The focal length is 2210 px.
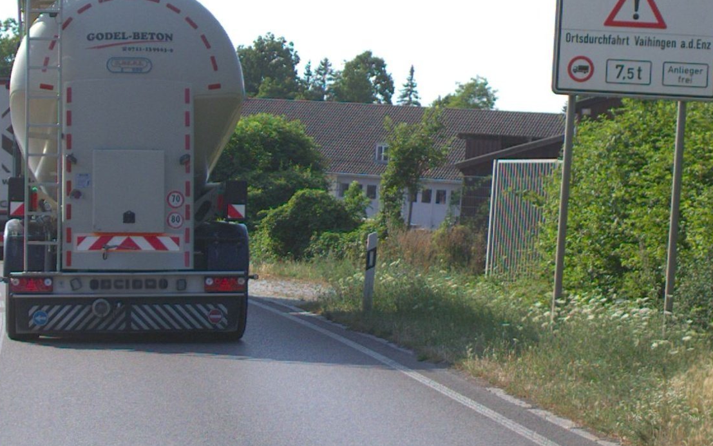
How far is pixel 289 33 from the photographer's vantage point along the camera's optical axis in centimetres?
2297

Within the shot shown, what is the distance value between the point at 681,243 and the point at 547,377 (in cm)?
824

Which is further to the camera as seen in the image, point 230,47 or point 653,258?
point 653,258

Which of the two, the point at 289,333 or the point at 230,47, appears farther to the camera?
the point at 289,333

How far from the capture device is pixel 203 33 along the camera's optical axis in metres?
22.8

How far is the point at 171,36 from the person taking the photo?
74.2 ft

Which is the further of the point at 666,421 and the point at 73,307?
the point at 73,307

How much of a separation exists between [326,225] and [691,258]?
957 inches

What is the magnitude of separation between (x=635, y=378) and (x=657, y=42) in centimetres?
457

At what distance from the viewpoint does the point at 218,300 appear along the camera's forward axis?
73.2ft

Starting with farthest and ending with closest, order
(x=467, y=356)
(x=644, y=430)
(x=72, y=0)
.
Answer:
(x=72, y=0), (x=467, y=356), (x=644, y=430)

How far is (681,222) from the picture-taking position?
82.6 ft

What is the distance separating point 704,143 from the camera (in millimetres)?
25419

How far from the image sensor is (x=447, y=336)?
22.4 meters

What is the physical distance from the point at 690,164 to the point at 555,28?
209 inches

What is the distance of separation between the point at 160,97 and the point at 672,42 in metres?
5.44

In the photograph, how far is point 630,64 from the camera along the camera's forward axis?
65.8 feet

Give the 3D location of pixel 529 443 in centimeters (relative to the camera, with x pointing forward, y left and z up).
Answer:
(1396, -109, -138)

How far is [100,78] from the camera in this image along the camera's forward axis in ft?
73.8

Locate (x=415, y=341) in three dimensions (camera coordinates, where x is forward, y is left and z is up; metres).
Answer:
(23.04, -0.62, -1.23)

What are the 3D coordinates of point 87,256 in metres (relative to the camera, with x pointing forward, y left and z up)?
(22.23, 2.71, -0.34)

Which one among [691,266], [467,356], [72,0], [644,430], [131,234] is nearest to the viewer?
[644,430]

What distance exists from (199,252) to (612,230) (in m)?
7.40
